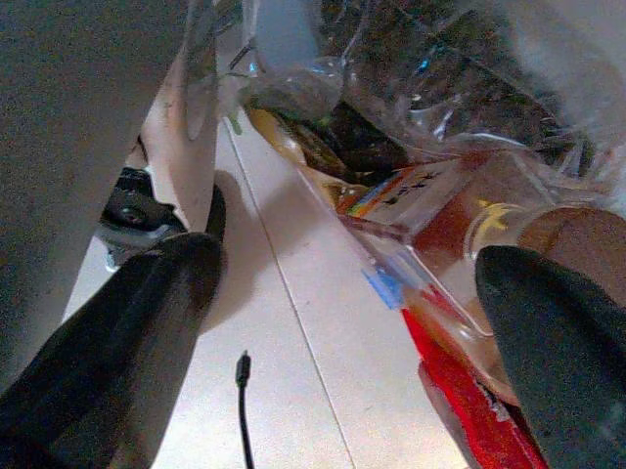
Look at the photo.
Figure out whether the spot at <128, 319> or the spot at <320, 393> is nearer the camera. The spot at <128, 319>
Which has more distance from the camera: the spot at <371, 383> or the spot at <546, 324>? The spot at <371, 383>
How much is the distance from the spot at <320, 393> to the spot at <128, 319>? 508 mm
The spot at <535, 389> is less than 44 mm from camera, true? No
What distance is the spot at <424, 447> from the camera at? 533 mm
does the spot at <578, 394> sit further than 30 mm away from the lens Yes
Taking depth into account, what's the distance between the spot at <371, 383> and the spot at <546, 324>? 492 mm
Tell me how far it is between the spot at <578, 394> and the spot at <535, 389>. 14 mm
